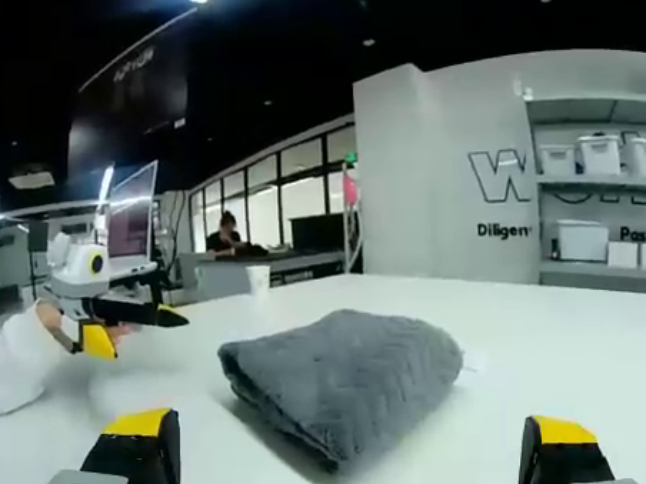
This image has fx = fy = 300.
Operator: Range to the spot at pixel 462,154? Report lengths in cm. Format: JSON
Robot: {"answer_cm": 244}
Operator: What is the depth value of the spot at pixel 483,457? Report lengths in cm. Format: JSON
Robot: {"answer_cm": 16}
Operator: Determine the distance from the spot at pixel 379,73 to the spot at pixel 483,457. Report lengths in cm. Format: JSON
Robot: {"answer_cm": 334}
